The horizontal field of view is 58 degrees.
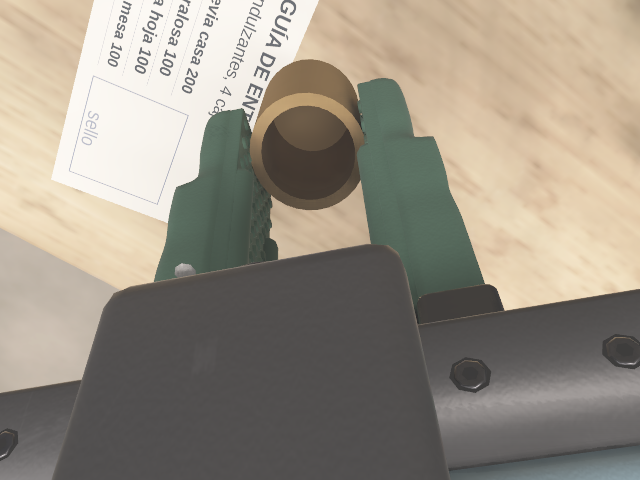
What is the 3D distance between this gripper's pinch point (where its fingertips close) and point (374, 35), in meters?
0.127

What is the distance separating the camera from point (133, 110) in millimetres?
277

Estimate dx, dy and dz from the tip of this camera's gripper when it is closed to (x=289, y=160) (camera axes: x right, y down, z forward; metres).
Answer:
(-0.006, 0.004, 0.010)

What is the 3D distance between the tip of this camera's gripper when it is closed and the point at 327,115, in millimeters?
19

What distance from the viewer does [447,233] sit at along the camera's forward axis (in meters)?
0.099

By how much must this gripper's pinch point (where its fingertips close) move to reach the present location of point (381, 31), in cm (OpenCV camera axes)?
(3.0, -6.7, 10.4)

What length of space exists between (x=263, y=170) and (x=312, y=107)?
3.6 cm

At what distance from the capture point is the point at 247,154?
0.465ft

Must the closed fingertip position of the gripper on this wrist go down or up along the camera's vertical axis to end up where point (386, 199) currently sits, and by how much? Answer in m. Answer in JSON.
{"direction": "down", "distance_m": 0.020}

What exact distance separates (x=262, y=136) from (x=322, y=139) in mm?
39

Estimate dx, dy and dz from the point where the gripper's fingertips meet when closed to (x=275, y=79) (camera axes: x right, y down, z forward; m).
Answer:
(-0.010, -0.017, 0.002)

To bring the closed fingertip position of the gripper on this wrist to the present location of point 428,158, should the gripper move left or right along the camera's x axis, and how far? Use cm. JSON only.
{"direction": "right", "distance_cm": 2.4}

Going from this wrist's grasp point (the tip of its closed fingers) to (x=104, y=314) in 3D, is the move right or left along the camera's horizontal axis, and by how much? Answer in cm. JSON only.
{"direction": "left", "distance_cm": 1.9}

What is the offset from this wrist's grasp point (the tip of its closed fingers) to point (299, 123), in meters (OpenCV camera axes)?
(-0.004, -0.008, 0.017)

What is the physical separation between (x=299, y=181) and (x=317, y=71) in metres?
0.030

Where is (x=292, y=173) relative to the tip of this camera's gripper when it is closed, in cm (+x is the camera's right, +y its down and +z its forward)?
(-0.5, 0.9, 0.4)

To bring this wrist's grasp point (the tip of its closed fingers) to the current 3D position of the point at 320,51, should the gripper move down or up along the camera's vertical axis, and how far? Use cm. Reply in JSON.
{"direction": "up", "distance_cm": 6.0}

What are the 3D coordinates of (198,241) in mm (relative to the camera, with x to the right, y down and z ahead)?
(-24, 0, 111)

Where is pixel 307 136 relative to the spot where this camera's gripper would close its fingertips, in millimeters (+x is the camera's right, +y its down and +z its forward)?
(-1, -4, 19)

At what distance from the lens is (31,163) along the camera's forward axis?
0.291m
